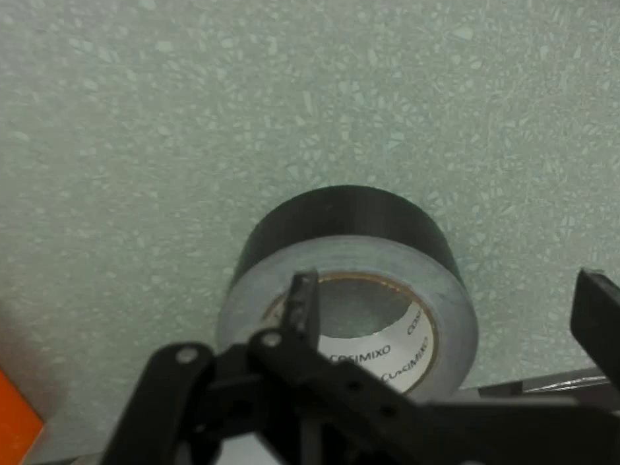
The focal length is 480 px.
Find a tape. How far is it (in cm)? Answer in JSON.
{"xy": [350, 231], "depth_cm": 19.5}
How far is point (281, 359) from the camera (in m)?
0.108
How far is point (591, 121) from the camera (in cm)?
22.2
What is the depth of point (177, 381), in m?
0.099
